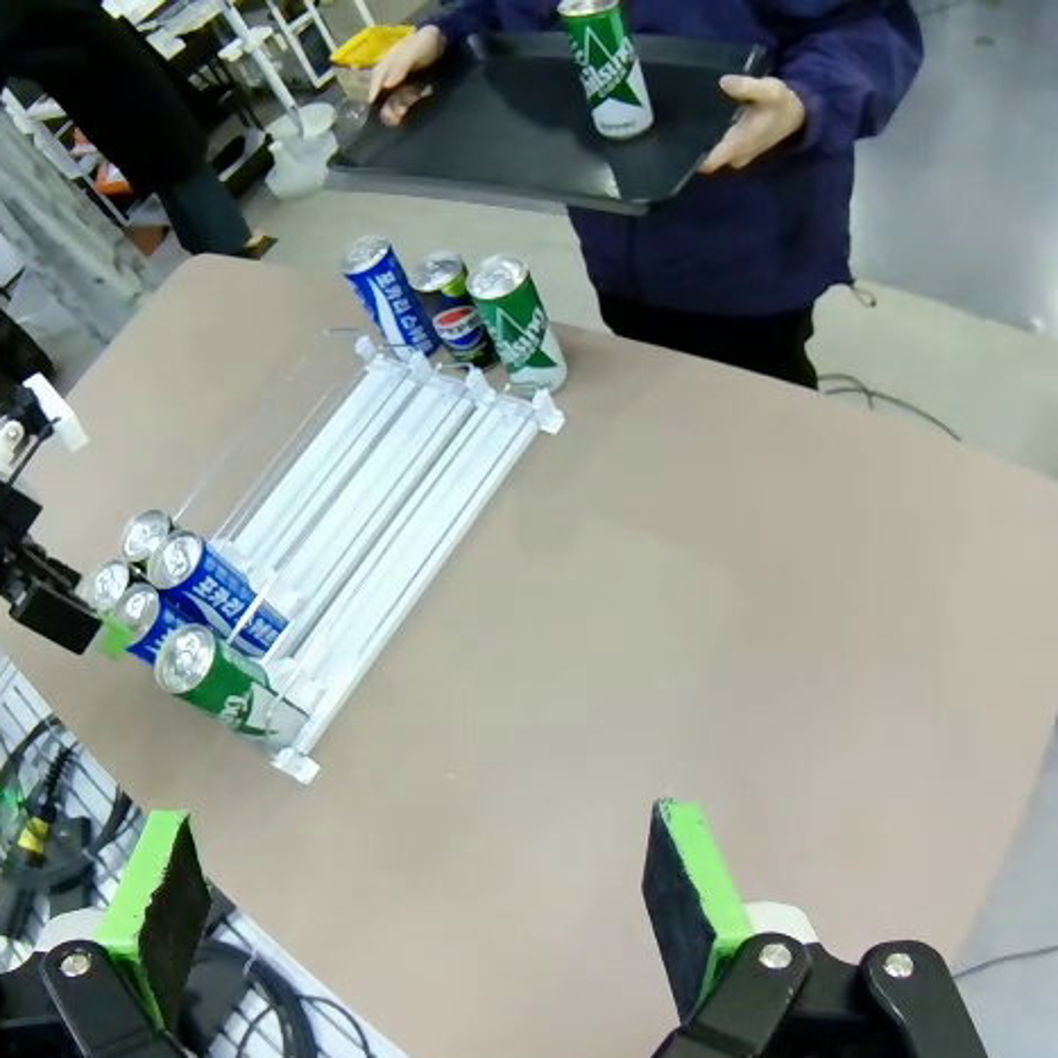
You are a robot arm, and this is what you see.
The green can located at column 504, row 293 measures 4.8cm across.
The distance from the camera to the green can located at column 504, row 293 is 63.4cm.
